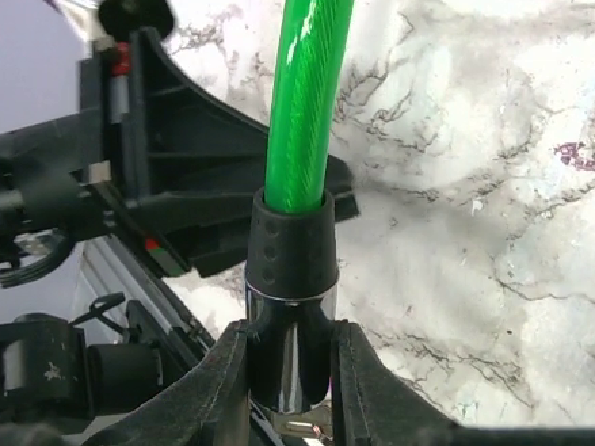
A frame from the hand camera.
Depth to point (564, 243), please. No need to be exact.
211 millimetres
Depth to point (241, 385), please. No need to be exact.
107 millimetres
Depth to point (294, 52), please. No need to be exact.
97 millimetres
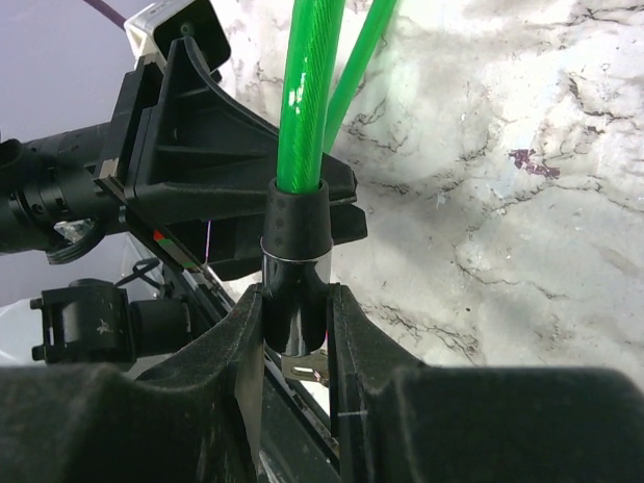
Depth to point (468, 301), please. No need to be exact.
211 millimetres
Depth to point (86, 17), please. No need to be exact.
529 millimetres
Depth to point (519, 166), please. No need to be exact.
192 millimetres
